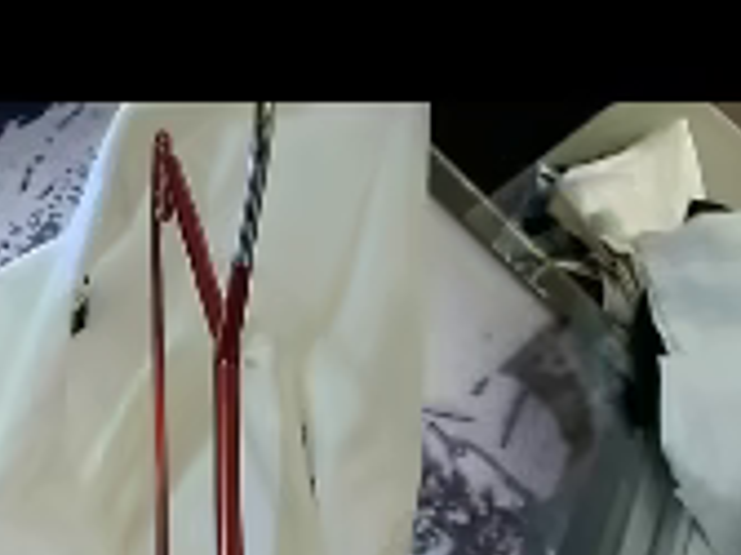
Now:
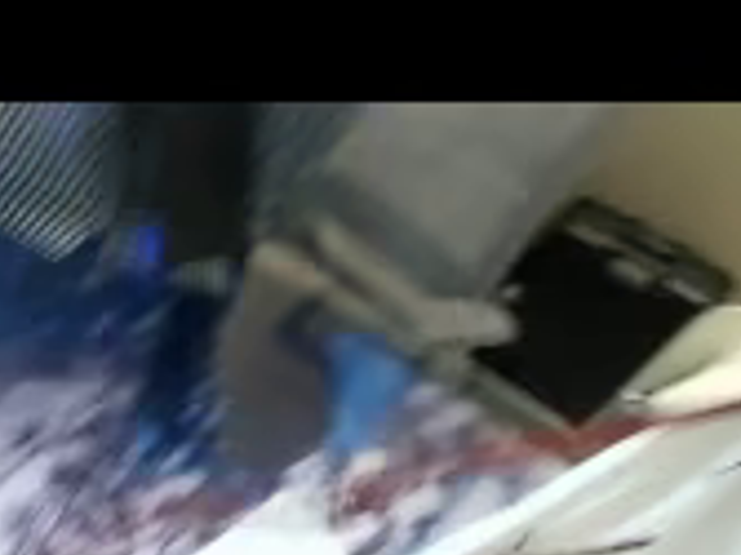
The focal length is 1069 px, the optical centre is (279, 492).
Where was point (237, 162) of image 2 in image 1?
out of view
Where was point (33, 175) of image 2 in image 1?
out of view
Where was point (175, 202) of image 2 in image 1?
out of view
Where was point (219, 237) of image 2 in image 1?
out of view
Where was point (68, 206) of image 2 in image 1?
out of view
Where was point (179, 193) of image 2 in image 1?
out of view
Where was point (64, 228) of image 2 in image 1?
out of view
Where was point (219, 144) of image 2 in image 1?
out of view
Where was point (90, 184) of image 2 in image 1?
out of view
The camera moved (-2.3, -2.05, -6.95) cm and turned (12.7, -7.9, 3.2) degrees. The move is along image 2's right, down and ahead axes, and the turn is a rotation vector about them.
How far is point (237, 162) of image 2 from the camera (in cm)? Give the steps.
Match in image 1: out of view, so can't triangulate
Depth: about 68.2 cm
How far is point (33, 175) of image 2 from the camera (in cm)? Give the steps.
Match in image 1: out of view, so can't triangulate
Depth: about 67.7 cm
